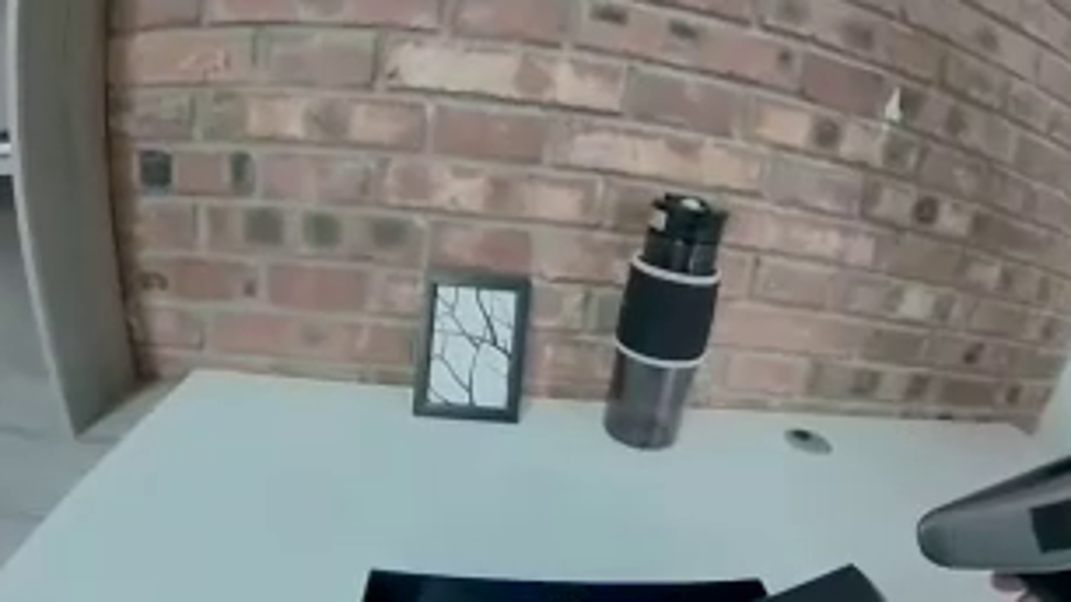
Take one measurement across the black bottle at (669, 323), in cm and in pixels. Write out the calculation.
True size ≈ 8.8 cm
Edges: (617, 313), (709, 331)
Size in pixels = √((709 − 617)² + (331 − 313)²) = 94 px
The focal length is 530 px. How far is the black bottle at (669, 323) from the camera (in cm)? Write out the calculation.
Distance from the camera = focal length × true size / size in pixels = 530 × 8.8 / 94 = 49.6 cm
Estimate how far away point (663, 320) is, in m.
0.471
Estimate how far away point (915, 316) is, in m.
0.619
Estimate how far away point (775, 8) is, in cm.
45.3
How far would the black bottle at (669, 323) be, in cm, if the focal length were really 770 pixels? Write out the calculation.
Distance from the camera = focal length × true size / size in pixels = 770 × 8.8 / 94 = 72.1 cm
